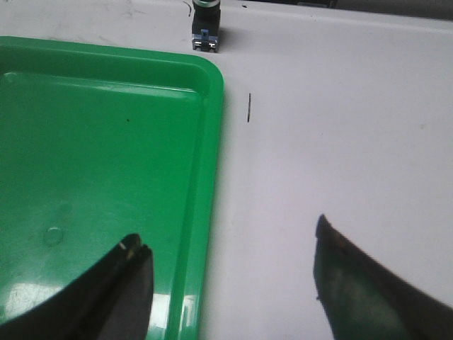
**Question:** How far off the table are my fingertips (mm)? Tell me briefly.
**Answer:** To bring its tips level with the table, the hand must descend 188 millimeters.

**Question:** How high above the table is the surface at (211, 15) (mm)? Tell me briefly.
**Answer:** Relative to the table, the height of the surface at (211, 15) is 48 millimeters.

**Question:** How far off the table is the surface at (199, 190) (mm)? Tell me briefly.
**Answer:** Relative to the table, the height of the surface at (199, 190) is 27 millimeters.

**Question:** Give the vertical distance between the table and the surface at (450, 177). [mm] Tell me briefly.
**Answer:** The surface at (450, 177) is 0 millimeters above the table.

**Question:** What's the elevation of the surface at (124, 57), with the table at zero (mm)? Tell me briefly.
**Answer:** Measured up from the table, the surface at (124, 57) is at 31 millimeters.

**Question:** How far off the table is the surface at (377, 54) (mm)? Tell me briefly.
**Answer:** The surface at (377, 54) is 0 millimeters above the table.

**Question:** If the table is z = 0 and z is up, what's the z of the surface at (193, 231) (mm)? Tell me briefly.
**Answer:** The surface at (193, 231) is 27 millimeters above the table.

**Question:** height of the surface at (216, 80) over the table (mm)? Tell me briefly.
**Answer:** The surface at (216, 80) is 28 millimeters above the table.

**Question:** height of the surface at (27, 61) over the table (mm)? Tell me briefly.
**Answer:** The surface at (27, 61) is 17 millimeters above the table.

